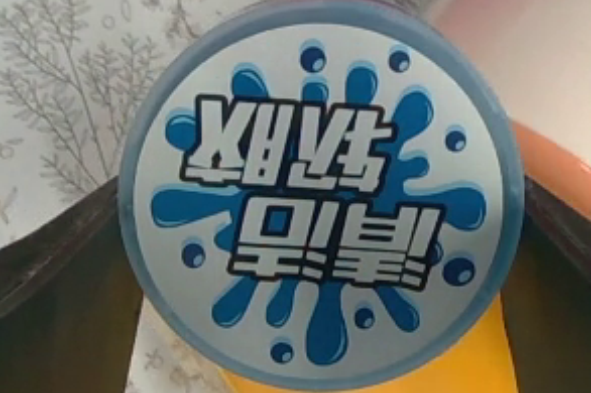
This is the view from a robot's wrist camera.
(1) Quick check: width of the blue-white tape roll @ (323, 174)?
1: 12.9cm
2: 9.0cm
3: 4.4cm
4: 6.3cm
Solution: 4
